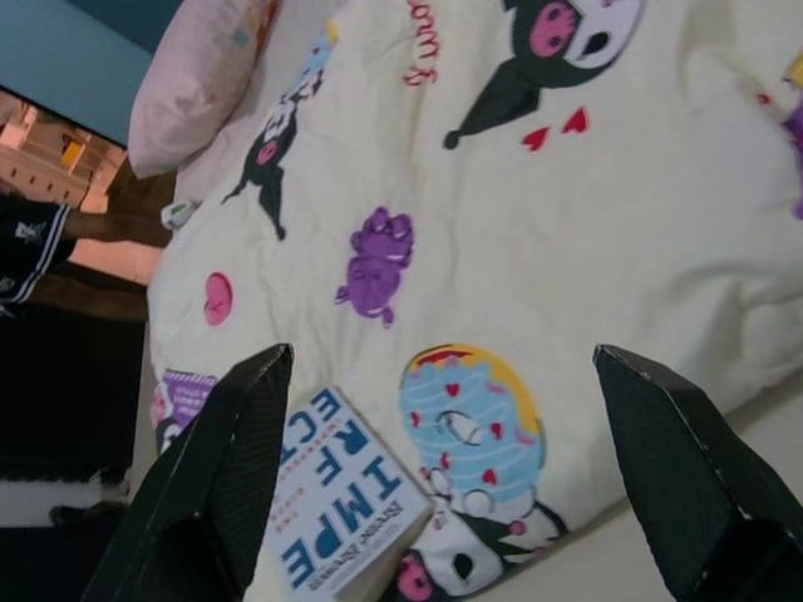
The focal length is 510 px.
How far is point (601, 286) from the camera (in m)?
0.346
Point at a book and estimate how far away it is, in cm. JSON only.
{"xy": [338, 508], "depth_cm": 47.8}
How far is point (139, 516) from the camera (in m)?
0.064
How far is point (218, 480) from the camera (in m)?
0.070
